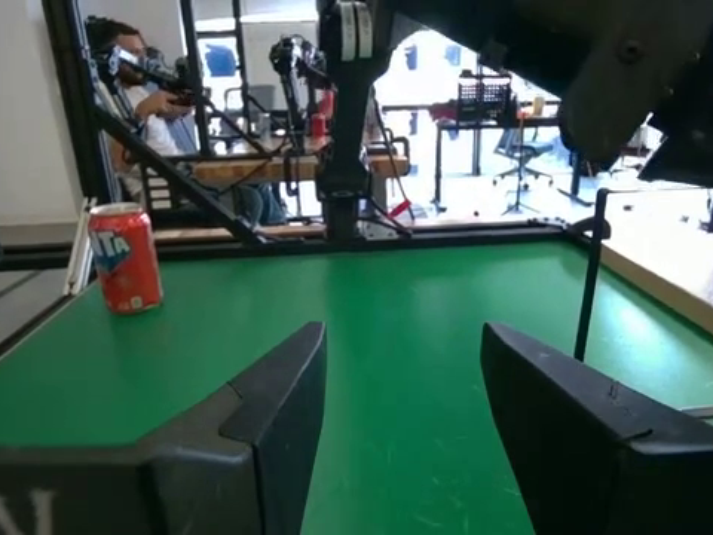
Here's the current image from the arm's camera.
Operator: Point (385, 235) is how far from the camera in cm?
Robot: 78.8
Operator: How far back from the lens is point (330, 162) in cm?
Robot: 67.4
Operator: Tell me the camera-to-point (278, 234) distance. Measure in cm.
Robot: 81.8
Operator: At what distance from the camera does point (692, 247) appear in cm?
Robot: 66.5
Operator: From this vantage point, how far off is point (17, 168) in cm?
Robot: 357.2
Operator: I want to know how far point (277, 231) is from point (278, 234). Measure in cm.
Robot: 0.6
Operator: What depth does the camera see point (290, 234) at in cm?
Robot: 81.6
